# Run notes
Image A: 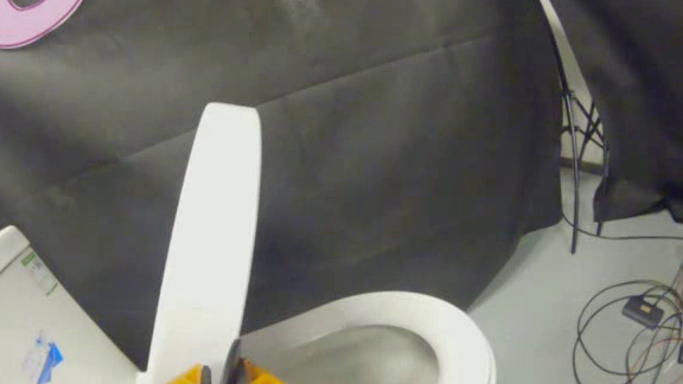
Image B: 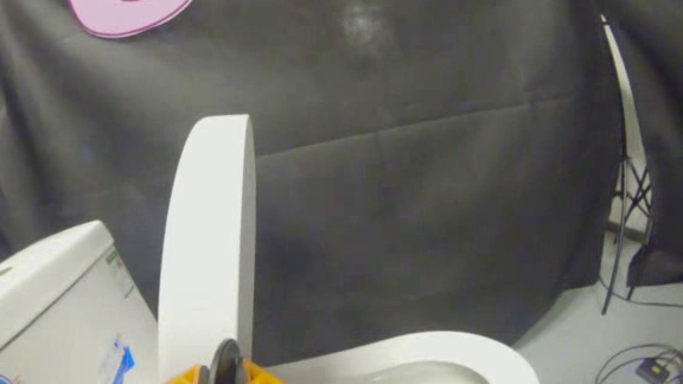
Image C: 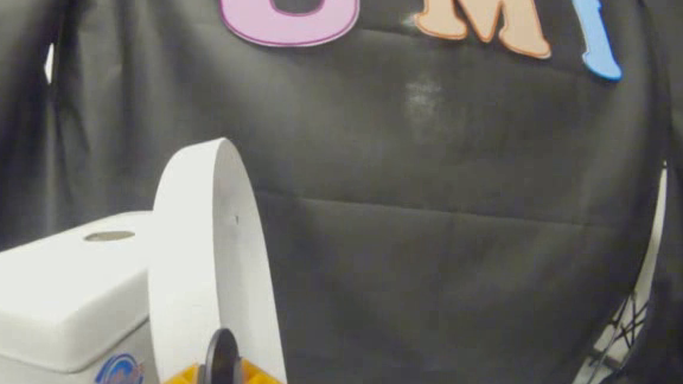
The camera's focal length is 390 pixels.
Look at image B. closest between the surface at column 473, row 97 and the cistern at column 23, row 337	the cistern at column 23, row 337
